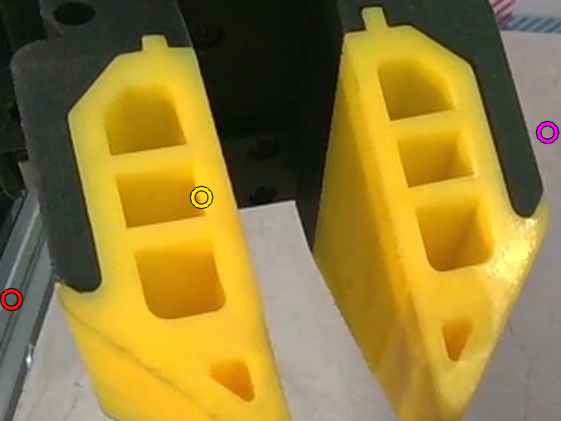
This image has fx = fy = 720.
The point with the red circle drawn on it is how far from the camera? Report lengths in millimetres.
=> 354mm
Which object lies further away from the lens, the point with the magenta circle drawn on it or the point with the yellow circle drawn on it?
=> The point with the magenta circle drawn on it
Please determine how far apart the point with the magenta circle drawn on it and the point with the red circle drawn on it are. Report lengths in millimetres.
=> 362mm
